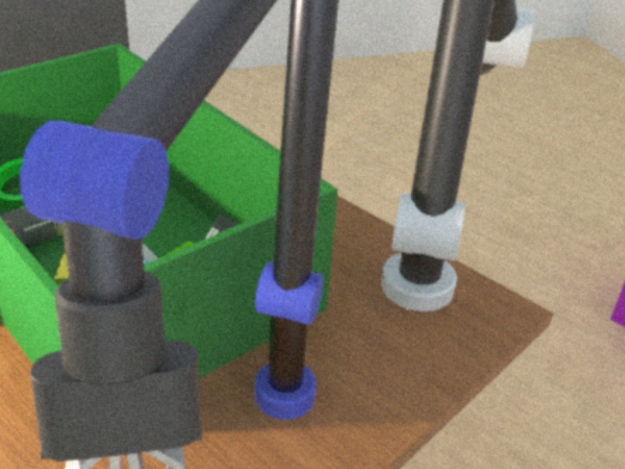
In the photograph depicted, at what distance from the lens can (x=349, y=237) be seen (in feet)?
4.330

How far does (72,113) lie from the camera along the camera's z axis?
54.48 inches

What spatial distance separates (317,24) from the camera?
72.7cm

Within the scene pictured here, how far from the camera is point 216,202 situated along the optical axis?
4.250ft

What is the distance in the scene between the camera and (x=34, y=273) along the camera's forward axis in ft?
2.823

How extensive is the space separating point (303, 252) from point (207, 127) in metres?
0.445

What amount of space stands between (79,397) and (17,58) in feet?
4.038

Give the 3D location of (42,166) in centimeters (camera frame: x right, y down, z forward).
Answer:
(-15.4, -3.9, 43.2)

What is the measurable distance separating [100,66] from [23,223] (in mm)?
345

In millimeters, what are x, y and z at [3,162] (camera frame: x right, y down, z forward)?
(-548, -127, 1340)

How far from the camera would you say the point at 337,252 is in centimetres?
128.2

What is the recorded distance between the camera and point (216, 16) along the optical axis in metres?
0.530

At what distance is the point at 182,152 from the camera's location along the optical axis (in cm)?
132.7

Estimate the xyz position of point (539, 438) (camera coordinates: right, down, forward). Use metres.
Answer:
(0.566, 0.509, 1.921)

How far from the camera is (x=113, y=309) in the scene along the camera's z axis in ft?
1.495

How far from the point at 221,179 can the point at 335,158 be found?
174.2 centimetres
